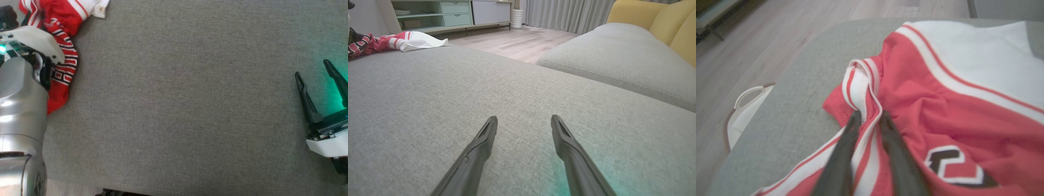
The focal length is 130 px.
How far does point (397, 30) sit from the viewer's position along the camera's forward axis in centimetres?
143.3

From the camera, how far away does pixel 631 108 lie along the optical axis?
168 millimetres

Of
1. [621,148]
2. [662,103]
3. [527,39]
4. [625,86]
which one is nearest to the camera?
[621,148]

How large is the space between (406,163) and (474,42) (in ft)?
7.016

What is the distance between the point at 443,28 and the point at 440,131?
2.184m

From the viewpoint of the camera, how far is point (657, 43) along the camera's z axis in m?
0.722

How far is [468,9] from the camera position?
189.8 cm

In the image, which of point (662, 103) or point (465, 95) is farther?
point (662, 103)

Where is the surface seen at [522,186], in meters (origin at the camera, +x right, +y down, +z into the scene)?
(0.000, 0.050, 0.086)

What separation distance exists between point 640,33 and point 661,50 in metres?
0.565

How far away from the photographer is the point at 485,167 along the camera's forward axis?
94mm

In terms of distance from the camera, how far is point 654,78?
33.9 cm

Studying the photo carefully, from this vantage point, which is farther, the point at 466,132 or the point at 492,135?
the point at 466,132

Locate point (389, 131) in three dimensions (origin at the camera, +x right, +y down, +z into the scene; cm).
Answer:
(-11.8, 2.0, 11.5)

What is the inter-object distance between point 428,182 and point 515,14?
340.1cm

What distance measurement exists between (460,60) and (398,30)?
186.8 cm

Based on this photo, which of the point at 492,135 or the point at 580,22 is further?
the point at 580,22

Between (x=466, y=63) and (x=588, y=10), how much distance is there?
11.542 ft

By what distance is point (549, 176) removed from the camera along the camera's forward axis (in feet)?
0.299

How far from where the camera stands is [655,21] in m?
1.591

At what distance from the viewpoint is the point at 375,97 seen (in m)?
0.153

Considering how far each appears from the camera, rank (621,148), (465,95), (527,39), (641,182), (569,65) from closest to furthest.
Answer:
(641,182)
(621,148)
(465,95)
(569,65)
(527,39)

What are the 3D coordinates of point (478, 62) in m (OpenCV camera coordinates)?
(-0.085, -0.090, 0.258)
